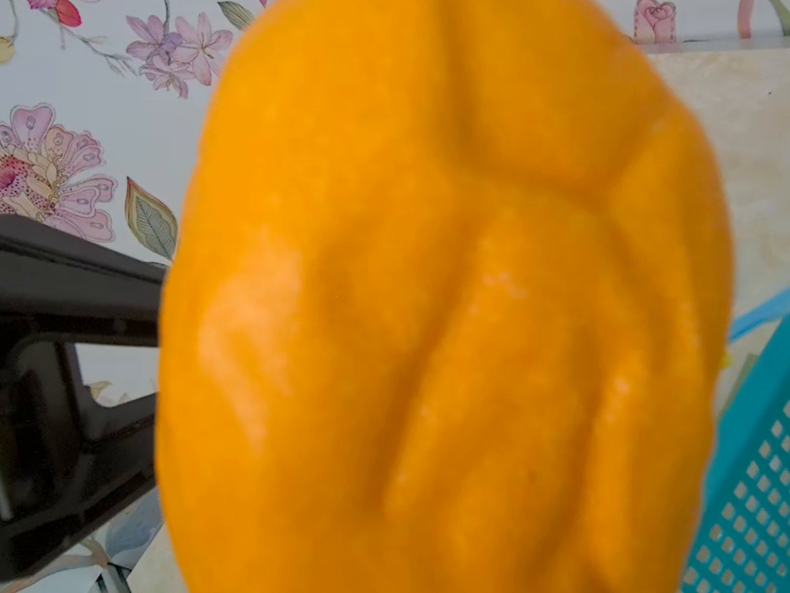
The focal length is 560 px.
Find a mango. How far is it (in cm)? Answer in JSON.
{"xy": [442, 337], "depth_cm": 5.9}
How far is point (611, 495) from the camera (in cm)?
6.6
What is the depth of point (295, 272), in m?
0.055
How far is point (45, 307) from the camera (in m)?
0.101
